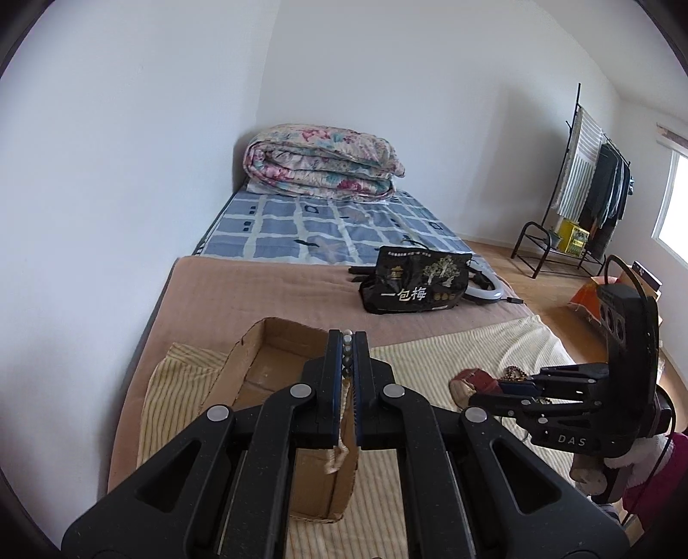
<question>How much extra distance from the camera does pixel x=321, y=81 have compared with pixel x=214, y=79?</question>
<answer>751 mm.</answer>
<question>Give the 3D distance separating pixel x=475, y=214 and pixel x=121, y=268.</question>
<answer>2240 mm.</answer>
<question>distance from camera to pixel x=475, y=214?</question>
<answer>1965 mm.</answer>
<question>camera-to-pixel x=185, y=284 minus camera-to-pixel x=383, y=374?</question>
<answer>394 mm.</answer>
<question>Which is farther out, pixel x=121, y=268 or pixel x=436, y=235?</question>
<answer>Pixel x=436, y=235.</answer>
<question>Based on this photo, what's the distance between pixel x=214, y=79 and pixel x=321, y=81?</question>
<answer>984 mm.</answer>
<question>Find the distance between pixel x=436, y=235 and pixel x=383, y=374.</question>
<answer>1097 mm.</answer>
